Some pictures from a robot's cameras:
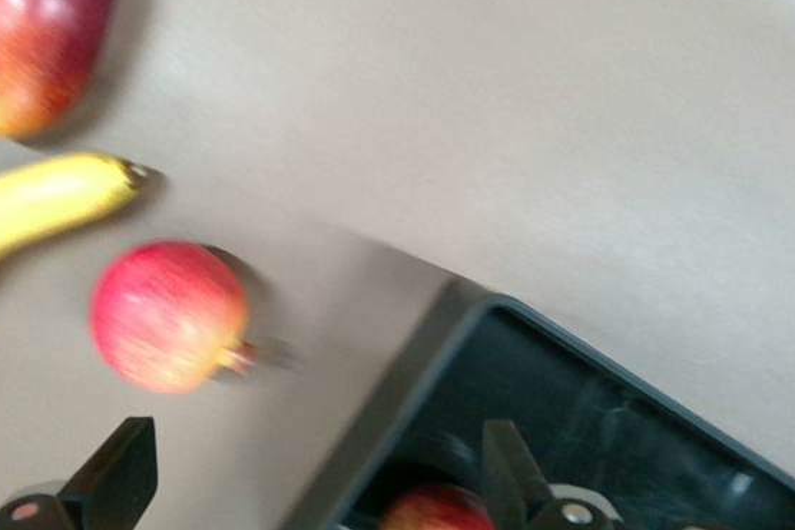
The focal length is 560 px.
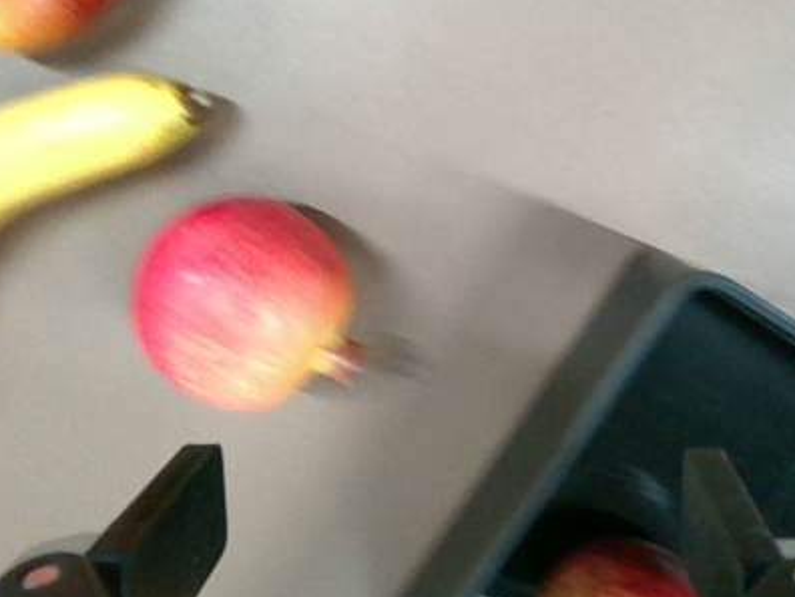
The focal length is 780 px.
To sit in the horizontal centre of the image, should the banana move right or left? Right.
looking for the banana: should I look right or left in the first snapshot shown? Left.
